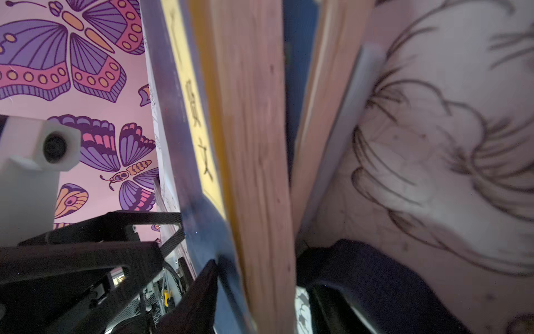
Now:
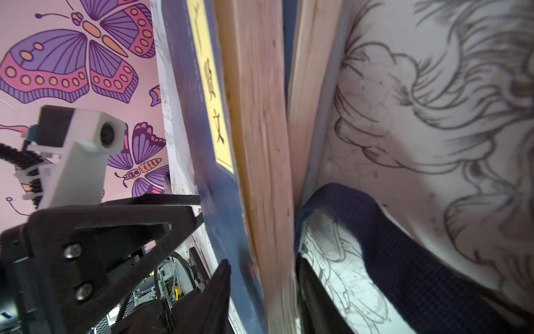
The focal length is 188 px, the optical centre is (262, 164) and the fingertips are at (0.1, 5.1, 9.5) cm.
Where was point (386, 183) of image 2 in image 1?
[422, 263]
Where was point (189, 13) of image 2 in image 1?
[165, 17]
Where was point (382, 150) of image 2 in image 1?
[417, 221]
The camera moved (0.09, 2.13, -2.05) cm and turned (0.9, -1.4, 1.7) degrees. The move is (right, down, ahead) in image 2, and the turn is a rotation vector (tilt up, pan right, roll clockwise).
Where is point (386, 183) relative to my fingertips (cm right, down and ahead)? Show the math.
Match in image 1: (422, 263)
Lens distortion: small
Corrected for the turn = (422, 263) rotated by (-0.9, 1.4, -1.7) degrees = (435, 264)
Disparity in y = 264 - 183 = 81 px
Pixels from centre = 264 - 164 = 100 px
Depth = (focal length * move down - pixels from centre * move ahead) / disparity = (188 * 2.13 - 100 * (-2.05)) / 81 = (400.44 - (-205)) / 81 = 605.44 / 81 = 7.5 cm
Right of the camera = (x - centre x) * depth / focal length = (386 - 262) * 7.5 / 188 = 4.9 cm
Down from the camera = (y - centre y) * depth / focal length = (183 - 164) * 7.5 / 188 = 0.8 cm
From the fingertips = (right, down, depth) - fingertips = (4.9, 0.8, 7.5) - (0.1, 5.1, 9.5) = (4.8, -4.3, -2.0) cm
Between the fingers? no
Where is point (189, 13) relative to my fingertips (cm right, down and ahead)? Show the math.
Match in image 1: (165, 17)
Lens distortion: small
Corrected for the turn = (165, 17) rotated by (-0.9, 1.4, -1.7) degrees = (168, 26)
Disparity in x = 168 - 189 = -21 px
Pixels from centre = 168 - 262 = -94 px
Depth = (focal length * move right - pixels from centre * move ahead) / disparity = (188 * 0.09 - (-94) * (-2.05)) / (-21) = (16.92 - 192.7) / (-21) = -175.78 / (-21) = 8.4 cm
Right of the camera ~ -3.3 cm
Down from the camera ~ -6.3 cm
From the fingertips = (right, down, depth) - fingertips = (-3.3, -6.3, 8.4) - (0.1, 5.1, 9.5) = (-3.4, -11.4, -1.1) cm
Between the fingers? no
